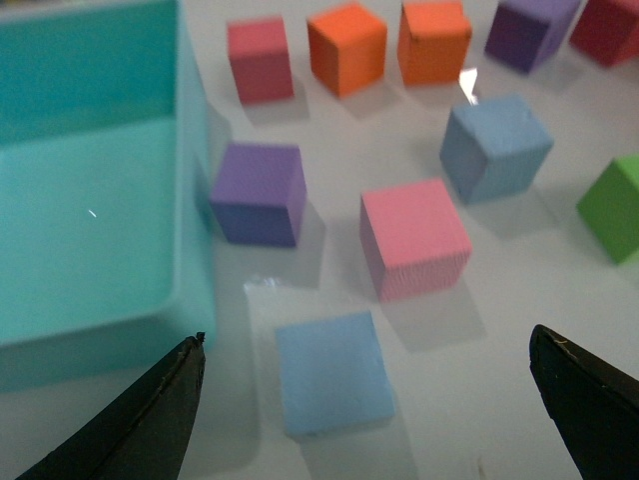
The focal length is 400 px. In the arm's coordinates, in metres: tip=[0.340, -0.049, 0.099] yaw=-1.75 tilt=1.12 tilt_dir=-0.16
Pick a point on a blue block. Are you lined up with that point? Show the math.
Blue block: at (335, 385)
Where the gripper would land, going straight down: (341, 423)
Offset right in the image ≈ -0.003 m
Offset up in the image ≈ 0.019 m
Image right, in the arm's axes = (cos(yaw), sin(yaw)) = (cos(-1.75), sin(-1.75)) = (-0.178, -0.984)
Image up, in the arm's axes = (-sin(yaw), cos(yaw)) = (0.984, -0.178)
Move = offset right × image right + offset up × image up = -0.003 × (-0.178, -0.984) + 0.019 × (0.984, -0.178) = (0.019, 0.000) m
Target = tip + move = (0.340, -0.049) + (0.019, 0.000) = (0.359, -0.049) m
Length of the move = √(0.019² + 0.000²) = 0.019 m
Lined up (within 0.02 m)? 0.019 < 0.02, so yes
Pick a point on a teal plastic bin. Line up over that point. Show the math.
Teal plastic bin: at (107, 255)
Where the gripper would land, going straight down: (341, 423)
Offset right in the image ≈ -0.198 m
Offset up in the image ≈ 0.144 m
Image right, in the arm's axes = (cos(yaw), sin(yaw)) = (cos(-1.75), sin(-1.75)) = (-0.178, -0.984)
Image up, in the arm's axes = (-sin(yaw), cos(yaw)) = (0.984, -0.178)
Move = offset right × image right + offset up × image up = -0.198 × (-0.178, -0.984) + 0.144 × (0.984, -0.178) = (0.177, 0.169) m
Target = tip + move = (0.340, -0.049) + (0.177, 0.169) = (0.517, 0.120) m
Length of the move = √(0.177² + 0.169²) = 0.245 m
Lined up to begin with (within 0.02 m)? 0.245 ≥ 0.02, so no
